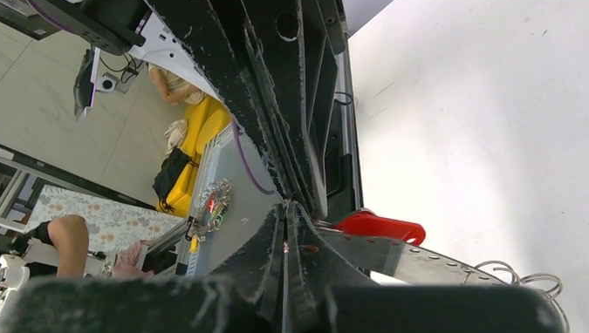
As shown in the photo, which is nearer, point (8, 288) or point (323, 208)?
point (323, 208)

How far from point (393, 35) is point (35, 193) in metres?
2.696

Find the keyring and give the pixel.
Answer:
(540, 278)

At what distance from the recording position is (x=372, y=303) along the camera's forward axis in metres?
0.032

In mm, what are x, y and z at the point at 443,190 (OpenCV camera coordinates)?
(169, 27, 430)

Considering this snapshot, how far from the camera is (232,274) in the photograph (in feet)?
0.257

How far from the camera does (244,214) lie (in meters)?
0.770

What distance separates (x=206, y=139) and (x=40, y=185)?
1.163m

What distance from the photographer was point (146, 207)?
9.016 ft

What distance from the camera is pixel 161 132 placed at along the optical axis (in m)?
2.973

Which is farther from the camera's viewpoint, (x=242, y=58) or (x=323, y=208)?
(x=323, y=208)

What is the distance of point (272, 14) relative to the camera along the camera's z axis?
0.127 meters

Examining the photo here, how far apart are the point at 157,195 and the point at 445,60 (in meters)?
2.473

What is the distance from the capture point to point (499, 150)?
1.304 feet

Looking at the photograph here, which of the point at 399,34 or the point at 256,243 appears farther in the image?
the point at 399,34

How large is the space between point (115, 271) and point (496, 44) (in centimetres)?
101.6

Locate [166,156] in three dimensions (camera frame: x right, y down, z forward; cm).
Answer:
(-100.5, -7.9, 292.8)

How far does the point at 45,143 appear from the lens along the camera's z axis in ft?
8.066
